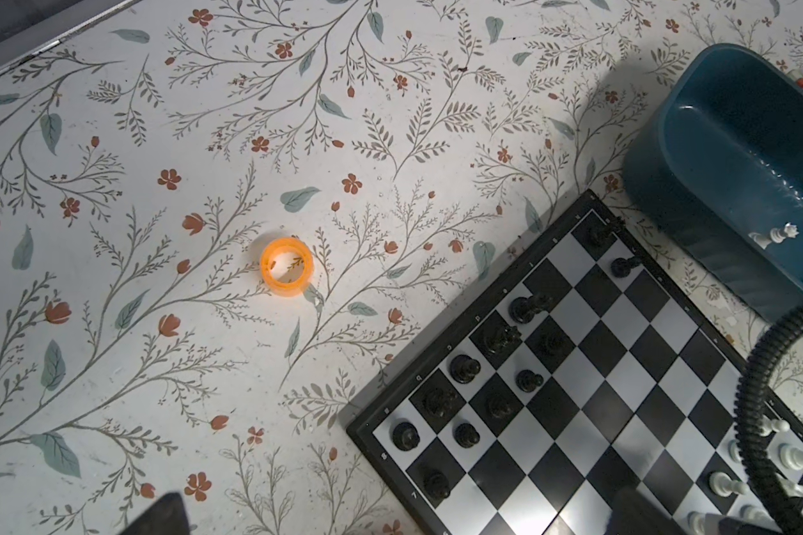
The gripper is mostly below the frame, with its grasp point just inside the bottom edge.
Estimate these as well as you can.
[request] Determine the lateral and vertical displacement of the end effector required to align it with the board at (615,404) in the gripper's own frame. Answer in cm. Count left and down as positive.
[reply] (-17.1, 14.9)
